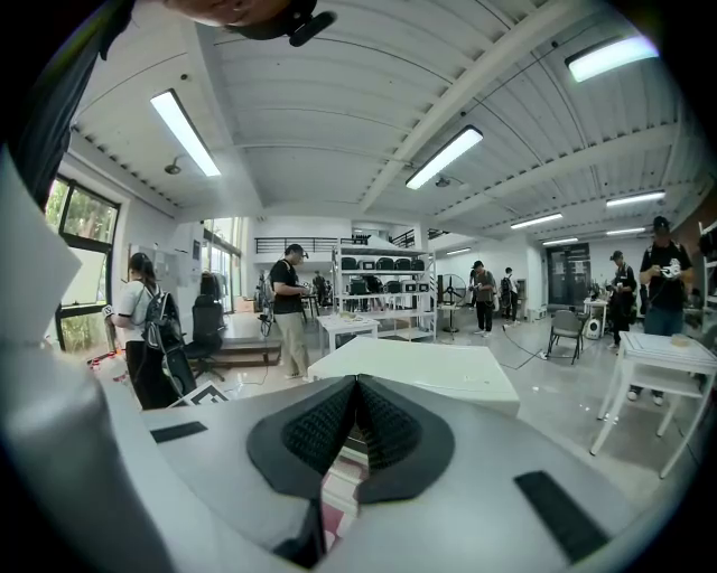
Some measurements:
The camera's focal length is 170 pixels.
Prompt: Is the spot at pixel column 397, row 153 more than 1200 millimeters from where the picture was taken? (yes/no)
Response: Yes.

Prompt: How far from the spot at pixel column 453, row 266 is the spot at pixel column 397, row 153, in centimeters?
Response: About 401.7 centimeters.

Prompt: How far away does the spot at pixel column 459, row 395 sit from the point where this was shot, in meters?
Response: About 0.229 meters.

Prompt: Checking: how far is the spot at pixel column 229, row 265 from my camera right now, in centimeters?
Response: About 444.4 centimeters.

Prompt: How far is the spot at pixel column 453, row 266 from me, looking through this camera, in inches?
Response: About 188.6 inches.

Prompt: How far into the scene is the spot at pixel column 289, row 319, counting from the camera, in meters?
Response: About 1.760 meters.

